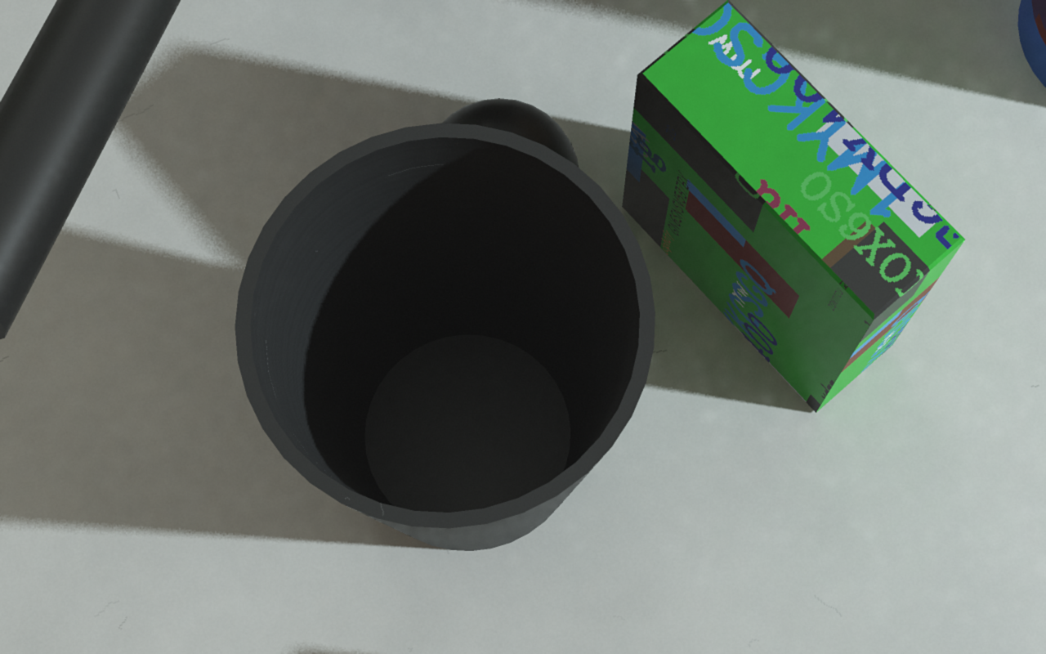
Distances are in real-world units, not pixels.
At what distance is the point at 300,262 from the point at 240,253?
100mm

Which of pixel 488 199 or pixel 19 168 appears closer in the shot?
pixel 19 168

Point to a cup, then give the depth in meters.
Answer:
[446, 331], 0.465 meters

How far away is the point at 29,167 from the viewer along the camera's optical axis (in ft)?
1.178

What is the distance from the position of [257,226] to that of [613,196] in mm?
92

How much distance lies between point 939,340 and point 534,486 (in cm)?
10.9

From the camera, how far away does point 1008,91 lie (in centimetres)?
48.8

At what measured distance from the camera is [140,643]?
45.3cm

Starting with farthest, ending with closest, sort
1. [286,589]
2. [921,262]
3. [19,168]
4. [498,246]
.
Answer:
[286,589] → [498,246] → [921,262] → [19,168]

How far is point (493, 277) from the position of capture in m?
0.433

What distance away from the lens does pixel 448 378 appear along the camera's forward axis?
1.527ft

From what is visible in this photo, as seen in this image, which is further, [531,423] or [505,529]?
[531,423]

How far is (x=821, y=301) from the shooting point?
0.402 m

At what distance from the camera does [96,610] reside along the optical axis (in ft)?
1.494

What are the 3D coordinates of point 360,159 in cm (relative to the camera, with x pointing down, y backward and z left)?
(-3.3, -37.1, 3.2)

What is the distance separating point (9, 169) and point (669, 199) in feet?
0.518

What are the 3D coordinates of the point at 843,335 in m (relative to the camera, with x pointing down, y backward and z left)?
(0.002, -0.405, -0.070)

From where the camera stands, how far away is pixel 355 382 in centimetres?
44.7
